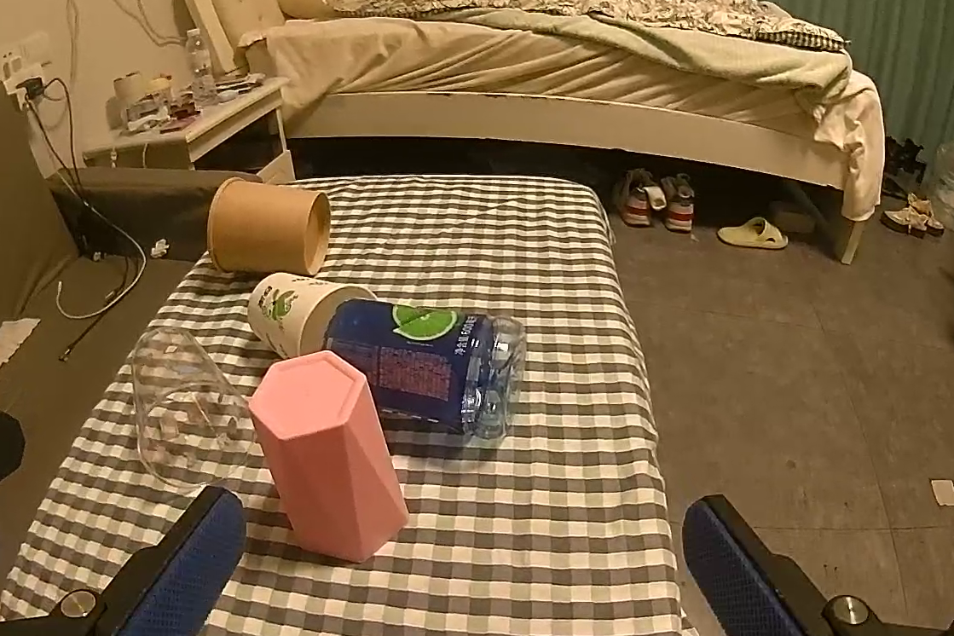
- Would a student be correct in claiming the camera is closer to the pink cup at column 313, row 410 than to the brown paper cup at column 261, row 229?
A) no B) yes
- B) yes
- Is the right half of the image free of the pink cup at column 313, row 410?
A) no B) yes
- B) yes
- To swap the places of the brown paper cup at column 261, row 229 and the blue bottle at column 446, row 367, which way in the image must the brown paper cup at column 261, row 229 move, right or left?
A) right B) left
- A) right
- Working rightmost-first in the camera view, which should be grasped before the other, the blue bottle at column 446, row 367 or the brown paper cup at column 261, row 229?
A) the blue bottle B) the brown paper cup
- A) the blue bottle
